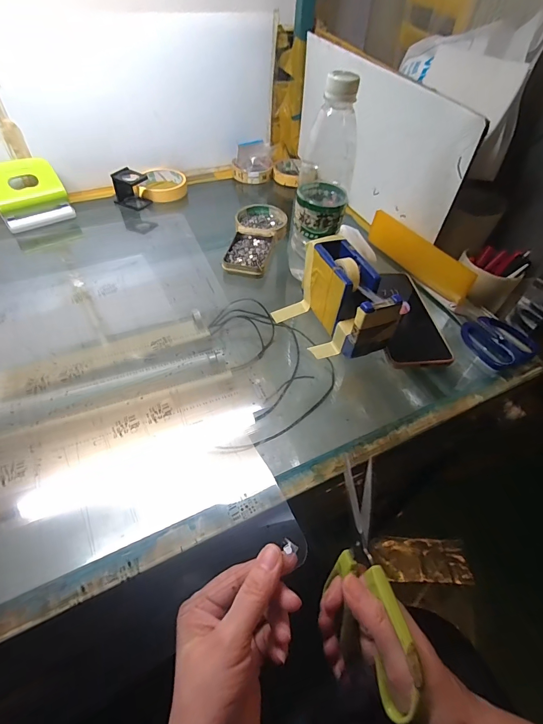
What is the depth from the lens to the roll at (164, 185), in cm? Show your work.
Opposite edges: (136, 186), (187, 186)
Actual size parallel to the image plane: about 9.6 cm
Apparent size = 187 - 136 = 51 px
Focal length: about 350 px
Depth = focal length * actual size / apparent size = 350 * 9.6 / 51 = 65.9 cm
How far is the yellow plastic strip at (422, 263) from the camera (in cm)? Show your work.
Opposite edges: (370, 226), (469, 292)
Actual size parallel to the image plane: about 17.2 cm
Apparent size = sqrt((469 - 370)^2 + (292 - 226)^2) = 119 px
Depth = focal length * actual size / apparent size = 350 * 17.2 / 119 = 50.6 cm
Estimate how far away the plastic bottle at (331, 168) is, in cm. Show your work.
Opposite edges: (337, 69), (301, 280)
Actual size parallel to the image plane: about 25.5 cm
Apparent size = sqrt((337 - 301)^2 + (280 - 69)^2) = 214 px
Depth = focal length * actual size / apparent size = 350 * 25.5 / 214 = 41.7 cm
